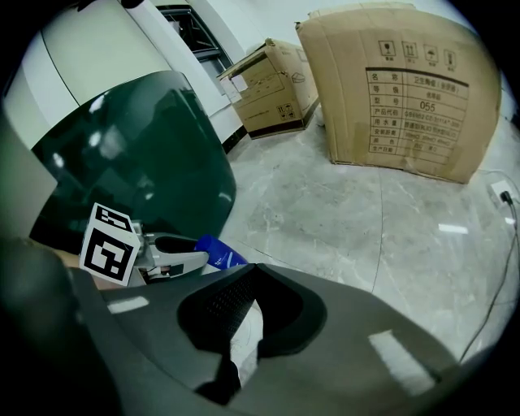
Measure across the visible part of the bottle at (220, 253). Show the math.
Actual size ~ 5.0 cm
Edges: (213, 266), (227, 244)
Apparent size = sqrt((227 - 213)**2 + (266 - 244)**2) = 26 px
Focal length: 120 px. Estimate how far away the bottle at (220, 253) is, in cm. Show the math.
Distance = focal length * actual size / apparent size = 120 * 5.0 / 26 = 23.1 cm
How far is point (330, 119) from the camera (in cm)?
27.8
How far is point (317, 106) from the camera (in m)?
0.80
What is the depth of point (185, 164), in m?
0.31
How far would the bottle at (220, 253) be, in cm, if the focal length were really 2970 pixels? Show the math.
Distance = focal length * actual size / apparent size = 2970 * 5.0 / 26 = 571.2 cm
